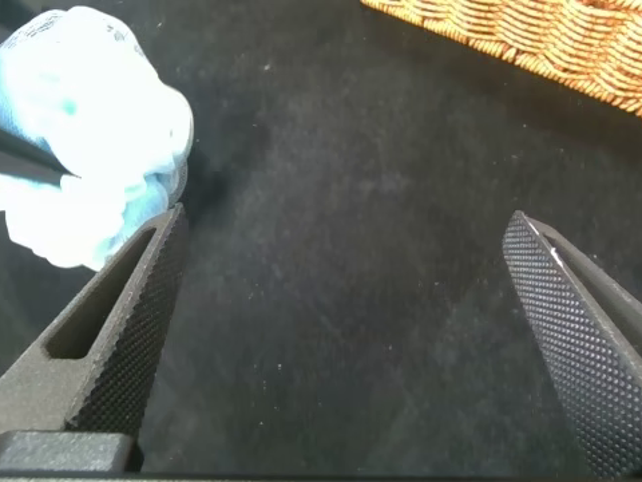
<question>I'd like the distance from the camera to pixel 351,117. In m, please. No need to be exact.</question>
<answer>0.27 metres, roughly.</answer>
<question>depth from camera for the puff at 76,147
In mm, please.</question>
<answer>Estimated at 228 millimetres.</answer>
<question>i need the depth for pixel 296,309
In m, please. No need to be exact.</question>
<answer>About 0.24 metres from the camera.</answer>
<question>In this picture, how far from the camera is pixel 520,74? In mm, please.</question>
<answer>I'd say 248 millimetres.</answer>
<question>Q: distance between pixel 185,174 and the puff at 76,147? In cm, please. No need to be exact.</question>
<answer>It's about 7 centimetres.</answer>
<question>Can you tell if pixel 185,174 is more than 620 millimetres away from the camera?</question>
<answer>No.</answer>
